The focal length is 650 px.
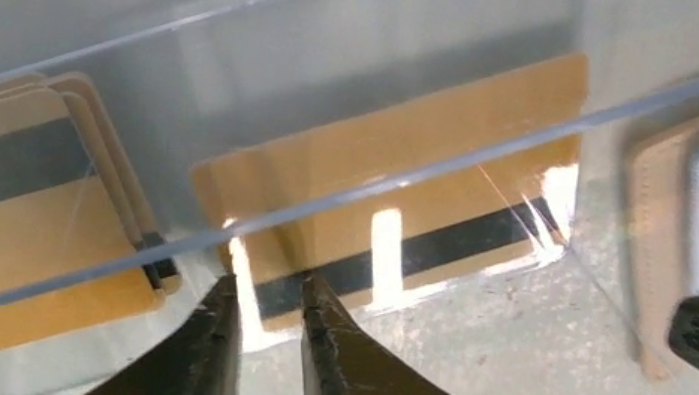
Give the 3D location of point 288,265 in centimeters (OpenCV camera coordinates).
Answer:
(-1.5, 1.6, 15.0)

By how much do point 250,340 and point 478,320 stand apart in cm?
6.7

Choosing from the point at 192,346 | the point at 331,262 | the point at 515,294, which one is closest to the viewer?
the point at 192,346

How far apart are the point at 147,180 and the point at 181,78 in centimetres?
2.4

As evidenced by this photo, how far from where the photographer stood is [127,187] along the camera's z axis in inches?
4.90

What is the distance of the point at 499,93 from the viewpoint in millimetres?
141

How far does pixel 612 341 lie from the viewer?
0.213 m

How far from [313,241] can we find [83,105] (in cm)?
5.8

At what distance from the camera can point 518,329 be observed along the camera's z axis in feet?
0.652

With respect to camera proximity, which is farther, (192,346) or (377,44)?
(377,44)

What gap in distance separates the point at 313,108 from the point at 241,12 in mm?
25

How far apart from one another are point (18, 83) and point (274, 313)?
0.081m

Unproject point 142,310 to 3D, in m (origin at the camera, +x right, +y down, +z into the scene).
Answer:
(-0.046, 0.025, 0.139)

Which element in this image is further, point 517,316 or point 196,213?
point 517,316

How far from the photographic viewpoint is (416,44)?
0.431 feet

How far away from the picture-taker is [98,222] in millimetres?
124

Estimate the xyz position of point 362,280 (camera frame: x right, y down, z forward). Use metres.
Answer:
(0.003, 0.020, 0.159)

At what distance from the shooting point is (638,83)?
6.02 inches

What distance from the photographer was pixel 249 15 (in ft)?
0.389

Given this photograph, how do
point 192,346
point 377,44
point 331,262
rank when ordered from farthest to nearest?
point 331,262 → point 377,44 → point 192,346

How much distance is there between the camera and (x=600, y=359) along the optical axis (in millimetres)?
219

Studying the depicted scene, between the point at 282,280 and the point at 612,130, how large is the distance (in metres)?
0.086

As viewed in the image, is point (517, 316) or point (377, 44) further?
point (517, 316)
